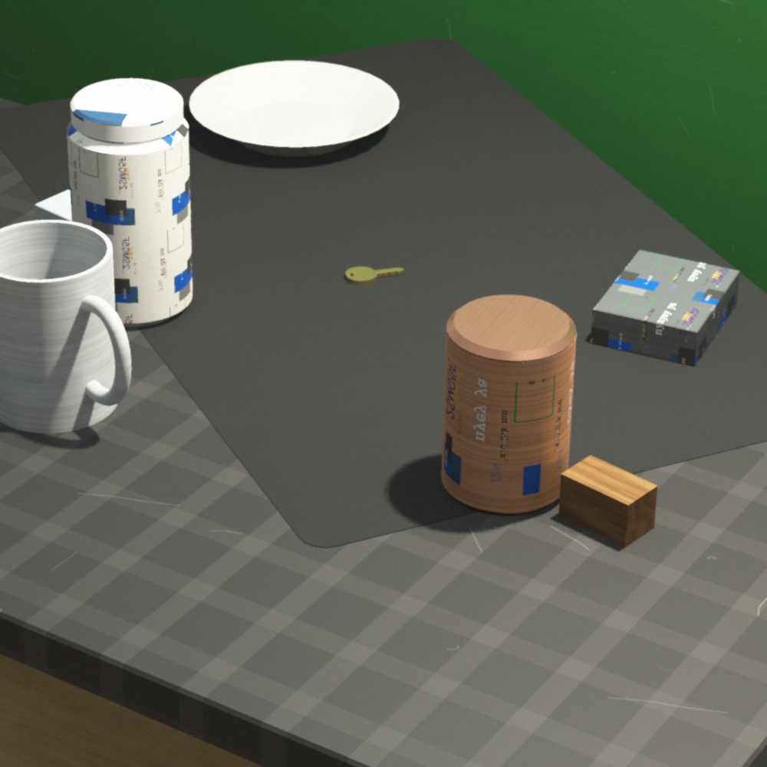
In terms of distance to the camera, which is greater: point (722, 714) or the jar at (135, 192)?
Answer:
It would be the jar at (135, 192).
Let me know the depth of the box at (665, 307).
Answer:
Looks like 1.62 m.
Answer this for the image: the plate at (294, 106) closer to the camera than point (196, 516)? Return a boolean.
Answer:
false
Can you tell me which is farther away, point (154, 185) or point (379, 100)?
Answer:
Point (379, 100), by depth.
